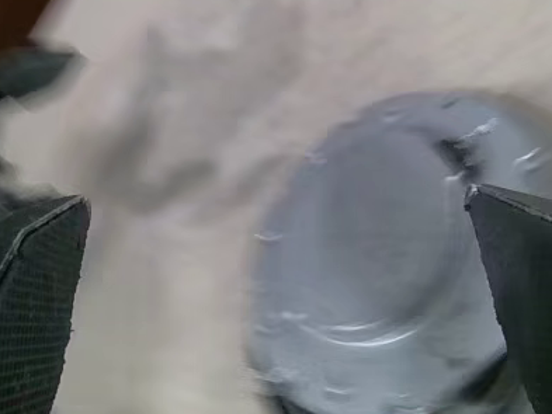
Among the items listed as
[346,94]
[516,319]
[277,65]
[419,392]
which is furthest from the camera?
[277,65]

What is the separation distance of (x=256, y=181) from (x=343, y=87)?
53mm

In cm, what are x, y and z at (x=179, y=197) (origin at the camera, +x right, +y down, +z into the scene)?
(-4.8, -0.5, 27.3)

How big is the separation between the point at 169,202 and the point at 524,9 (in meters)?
0.18

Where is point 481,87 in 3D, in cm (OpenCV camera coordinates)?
(6.2, -3.6, 17.1)

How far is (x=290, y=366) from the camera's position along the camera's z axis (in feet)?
0.49

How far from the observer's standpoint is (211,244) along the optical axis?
0.24 metres

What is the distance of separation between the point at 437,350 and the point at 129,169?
239mm

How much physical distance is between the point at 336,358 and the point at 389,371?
1.6 cm

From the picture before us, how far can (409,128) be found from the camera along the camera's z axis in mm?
157

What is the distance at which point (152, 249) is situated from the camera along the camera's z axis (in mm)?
273

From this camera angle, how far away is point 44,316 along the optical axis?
0.258 ft

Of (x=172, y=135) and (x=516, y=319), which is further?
(x=172, y=135)

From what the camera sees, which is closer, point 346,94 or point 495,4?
point 495,4

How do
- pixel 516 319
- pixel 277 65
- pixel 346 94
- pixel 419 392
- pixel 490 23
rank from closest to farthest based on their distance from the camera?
pixel 516 319 < pixel 419 392 < pixel 490 23 < pixel 346 94 < pixel 277 65

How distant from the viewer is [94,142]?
37.3cm

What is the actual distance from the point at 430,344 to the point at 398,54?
0.389ft

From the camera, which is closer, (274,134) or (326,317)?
(326,317)

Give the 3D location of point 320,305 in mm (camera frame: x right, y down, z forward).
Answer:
(11, 25, 148)

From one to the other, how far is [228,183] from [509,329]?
0.17 meters

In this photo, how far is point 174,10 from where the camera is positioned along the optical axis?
1.176ft

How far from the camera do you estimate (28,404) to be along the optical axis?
0.07 meters

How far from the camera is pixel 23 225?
0.08 meters
